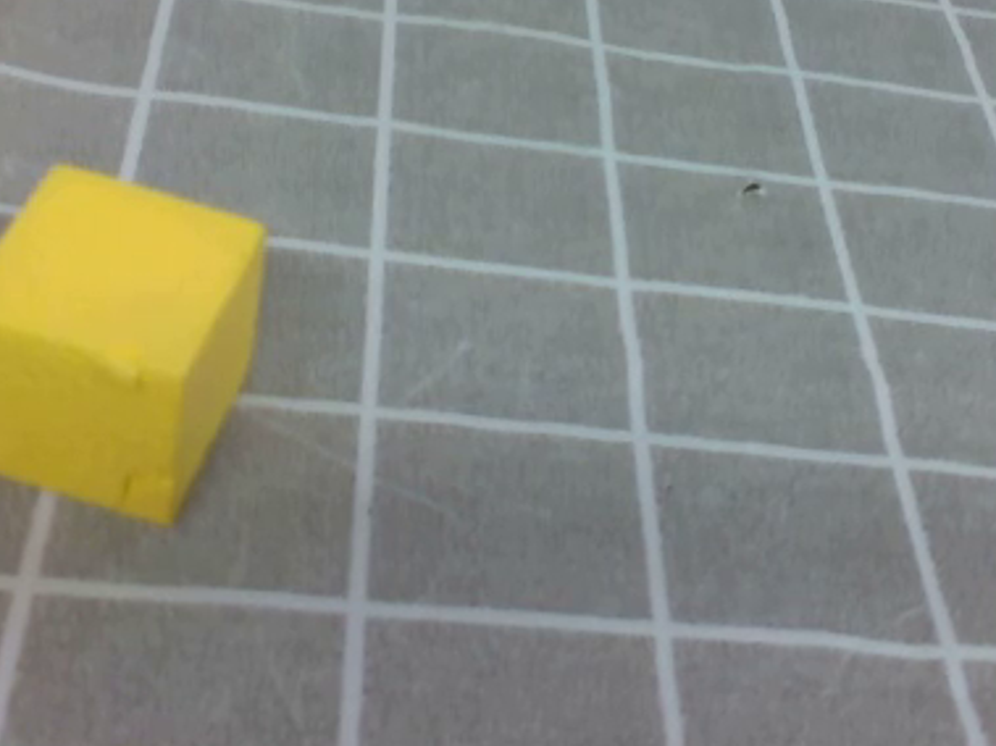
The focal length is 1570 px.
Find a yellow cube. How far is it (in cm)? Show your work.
Position in the image: (103, 329)
Opposite edges: (51, 490), (144, 189)
Apparent size = √((144 − 51)² + (490 − 189)²) = 315 px
Actual size ≈ 4.9 cm
Distance = focal length × actual size ÷ apparent size = 1570 × 4.9 ÷ 315 = 24.4 cm
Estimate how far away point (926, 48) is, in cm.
40.5
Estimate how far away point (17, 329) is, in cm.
22.5
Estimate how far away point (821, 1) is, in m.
0.412
